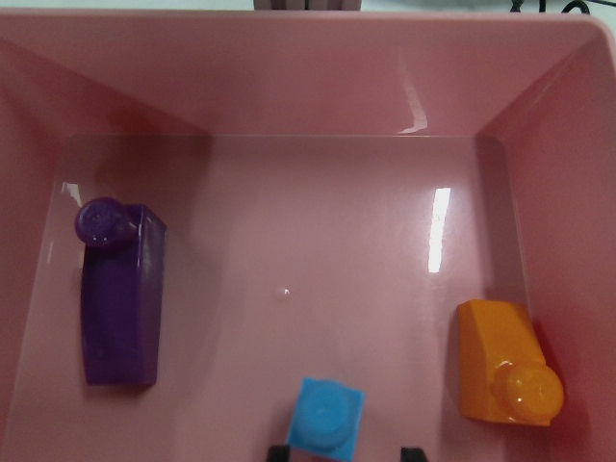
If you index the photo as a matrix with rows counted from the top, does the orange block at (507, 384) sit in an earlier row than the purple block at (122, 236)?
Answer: no
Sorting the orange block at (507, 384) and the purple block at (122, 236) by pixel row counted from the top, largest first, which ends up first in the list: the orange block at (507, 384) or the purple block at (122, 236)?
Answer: the orange block
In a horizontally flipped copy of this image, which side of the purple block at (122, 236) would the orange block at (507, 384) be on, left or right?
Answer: left
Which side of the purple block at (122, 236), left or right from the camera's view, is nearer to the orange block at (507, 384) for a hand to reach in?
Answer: right
